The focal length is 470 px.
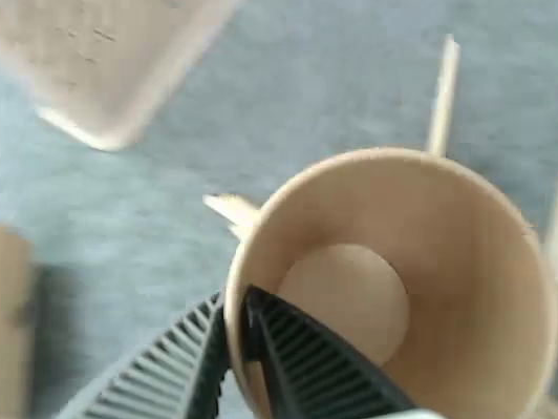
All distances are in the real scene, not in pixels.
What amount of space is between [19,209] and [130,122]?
0.072 metres

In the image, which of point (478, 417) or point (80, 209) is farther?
point (80, 209)

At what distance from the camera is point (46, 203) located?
243 millimetres

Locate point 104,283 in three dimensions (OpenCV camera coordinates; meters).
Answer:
(-0.082, 0.035, 0.225)

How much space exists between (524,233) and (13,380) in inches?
8.41

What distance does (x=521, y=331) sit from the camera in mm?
123

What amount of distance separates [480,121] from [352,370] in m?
0.157

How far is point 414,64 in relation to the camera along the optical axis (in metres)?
0.219

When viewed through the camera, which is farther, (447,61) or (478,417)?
(447,61)

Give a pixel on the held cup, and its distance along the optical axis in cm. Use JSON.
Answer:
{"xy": [401, 305], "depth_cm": 18.3}

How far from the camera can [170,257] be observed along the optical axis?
0.221 m

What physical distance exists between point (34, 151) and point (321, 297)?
173 millimetres

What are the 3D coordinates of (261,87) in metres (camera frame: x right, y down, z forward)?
(-0.008, -0.060, 0.233)

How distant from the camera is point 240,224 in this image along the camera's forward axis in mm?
221

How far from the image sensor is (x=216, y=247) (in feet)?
0.713

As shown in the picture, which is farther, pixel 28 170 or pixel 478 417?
pixel 28 170

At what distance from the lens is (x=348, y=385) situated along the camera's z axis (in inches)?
3.41

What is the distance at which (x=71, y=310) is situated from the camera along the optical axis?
227 millimetres
